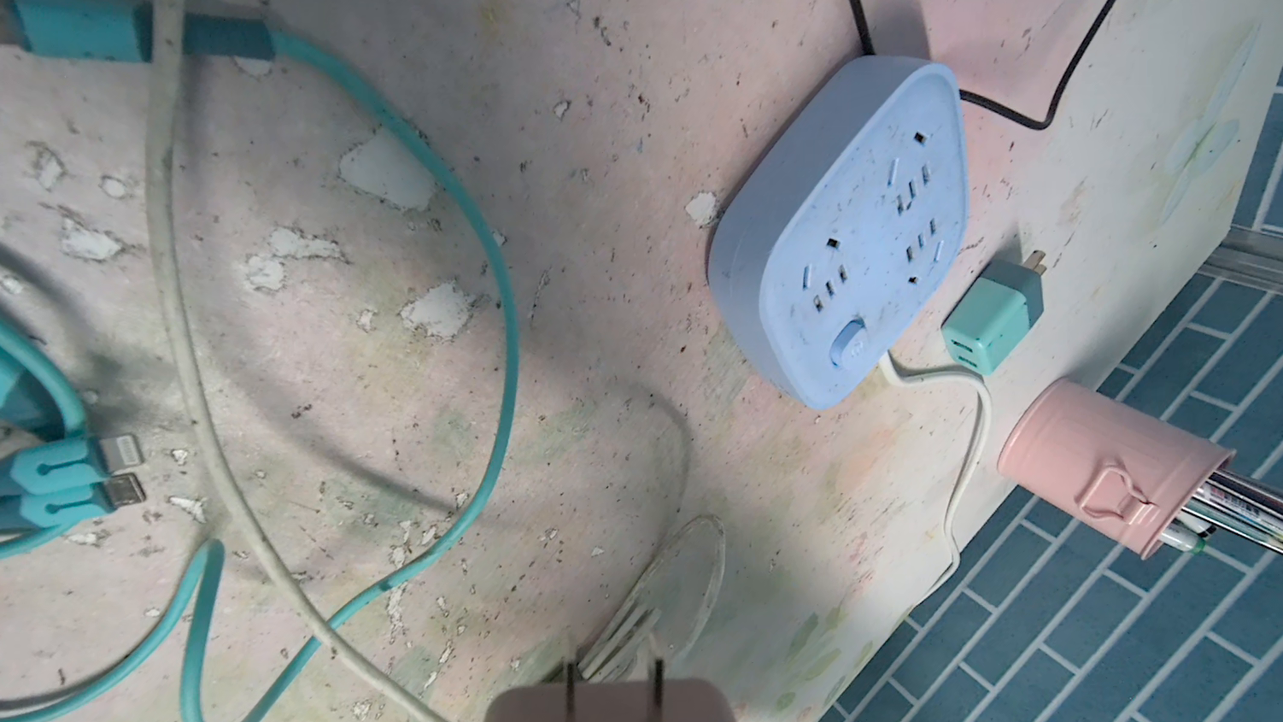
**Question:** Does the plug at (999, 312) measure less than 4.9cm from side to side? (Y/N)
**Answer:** Y

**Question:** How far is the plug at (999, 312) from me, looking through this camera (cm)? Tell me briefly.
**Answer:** Looks like 30.6cm.

